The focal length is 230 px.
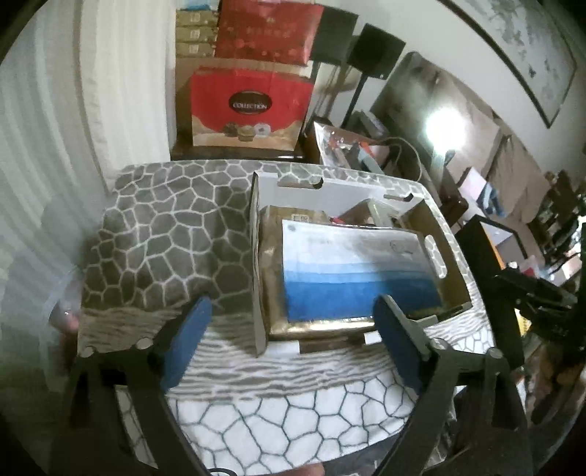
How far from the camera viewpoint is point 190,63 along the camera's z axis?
0.457 m

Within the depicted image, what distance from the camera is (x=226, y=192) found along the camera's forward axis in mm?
296

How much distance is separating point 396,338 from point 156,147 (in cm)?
56.2

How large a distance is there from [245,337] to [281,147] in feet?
2.027

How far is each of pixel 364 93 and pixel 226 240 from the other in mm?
1112

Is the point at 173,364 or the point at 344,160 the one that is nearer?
the point at 173,364

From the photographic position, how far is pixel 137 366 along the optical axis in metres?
0.053

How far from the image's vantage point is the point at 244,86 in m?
0.485

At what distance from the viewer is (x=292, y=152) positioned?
70.7cm

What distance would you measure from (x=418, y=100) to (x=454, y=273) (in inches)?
37.06

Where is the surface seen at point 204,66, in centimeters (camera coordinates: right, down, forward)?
(-24.1, -47.1, 46.6)

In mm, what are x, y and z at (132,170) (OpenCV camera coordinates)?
(-250, -103, 280)

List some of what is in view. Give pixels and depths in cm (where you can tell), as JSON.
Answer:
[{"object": "grey honeycomb-patterned blanket", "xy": [164, 238], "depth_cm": 23.6}, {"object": "white-and-blue pack", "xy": [351, 267], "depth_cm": 19.8}, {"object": "open cardboard box", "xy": [256, 256], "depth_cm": 18.0}, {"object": "brown packet", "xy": [293, 214]}]

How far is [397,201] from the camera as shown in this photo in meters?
0.296

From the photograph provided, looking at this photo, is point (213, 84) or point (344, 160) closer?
point (213, 84)

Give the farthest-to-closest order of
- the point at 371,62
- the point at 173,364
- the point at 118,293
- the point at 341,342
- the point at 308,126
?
the point at 308,126 > the point at 371,62 > the point at 118,293 > the point at 341,342 > the point at 173,364

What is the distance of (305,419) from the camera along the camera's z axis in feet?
0.520

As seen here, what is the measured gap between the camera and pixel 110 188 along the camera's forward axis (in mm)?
253
